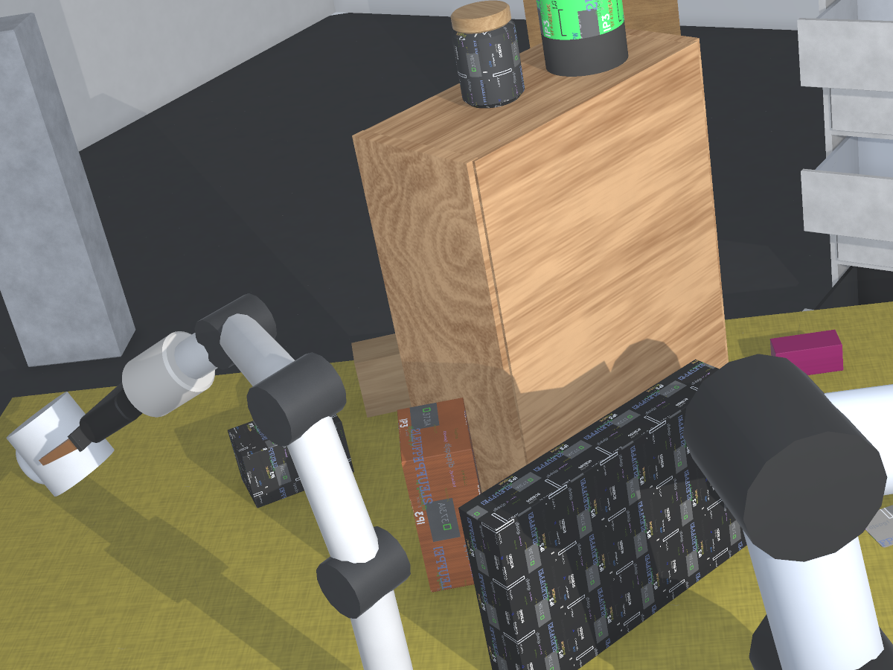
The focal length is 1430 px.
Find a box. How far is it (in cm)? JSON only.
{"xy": [596, 534], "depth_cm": 128.2}
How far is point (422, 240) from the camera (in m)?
1.443
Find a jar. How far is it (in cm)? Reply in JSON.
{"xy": [487, 54], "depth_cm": 141.7}
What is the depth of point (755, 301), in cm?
329.6
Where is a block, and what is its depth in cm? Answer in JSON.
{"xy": [811, 351], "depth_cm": 167.1}
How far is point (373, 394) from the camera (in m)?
1.762
